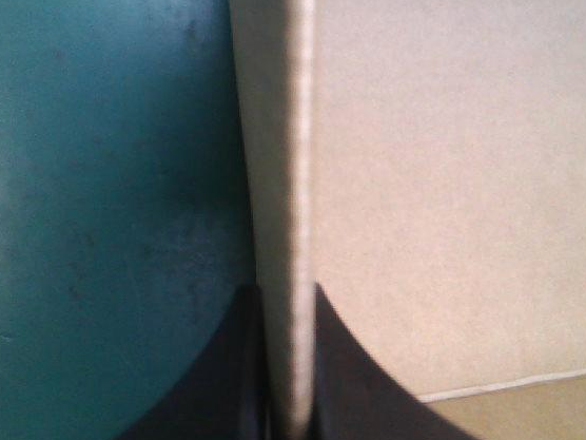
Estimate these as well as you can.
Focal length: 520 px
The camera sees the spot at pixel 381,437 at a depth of 65 millimetres.
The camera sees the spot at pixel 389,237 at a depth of 185 millimetres.
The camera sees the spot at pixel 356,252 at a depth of 183 millimetres.
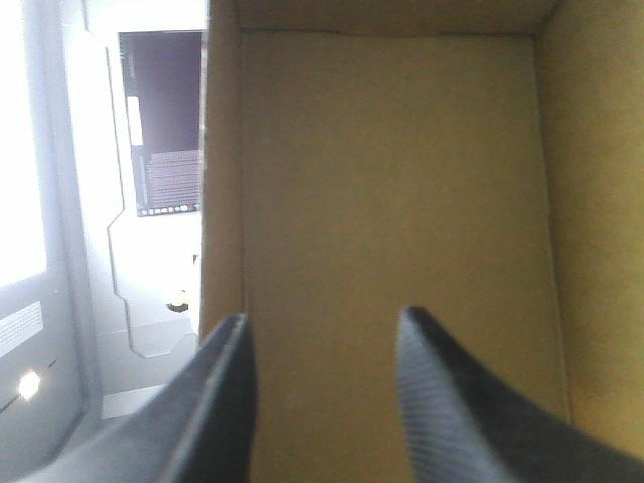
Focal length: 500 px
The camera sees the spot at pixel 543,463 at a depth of 60 millimetres.
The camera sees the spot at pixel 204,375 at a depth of 88 millimetres.
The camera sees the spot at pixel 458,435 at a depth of 73 millimetres.
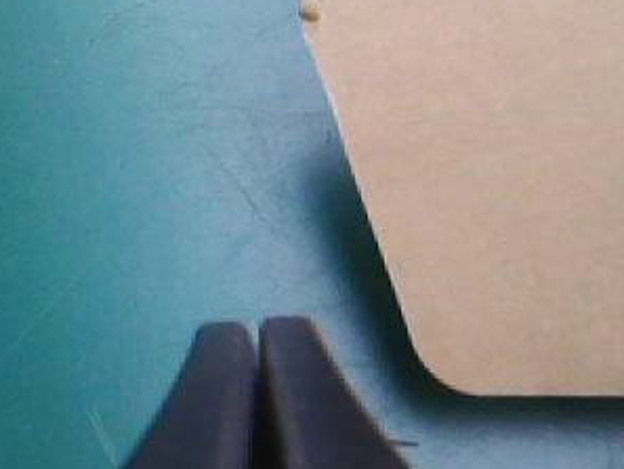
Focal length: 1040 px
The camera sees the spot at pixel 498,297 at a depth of 265 millimetres.
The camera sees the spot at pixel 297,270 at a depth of 327 millimetres.
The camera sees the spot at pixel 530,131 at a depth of 256 millimetres.
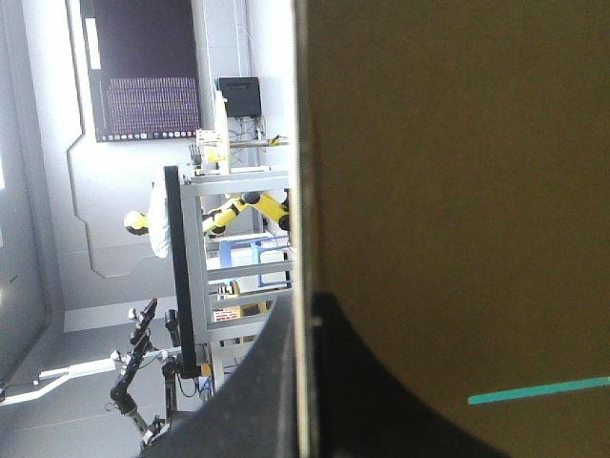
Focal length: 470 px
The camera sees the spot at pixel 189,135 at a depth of 5812 millimetres.
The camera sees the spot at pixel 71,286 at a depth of 5686 millimetres.
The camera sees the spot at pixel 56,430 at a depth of 4130 millimetres.
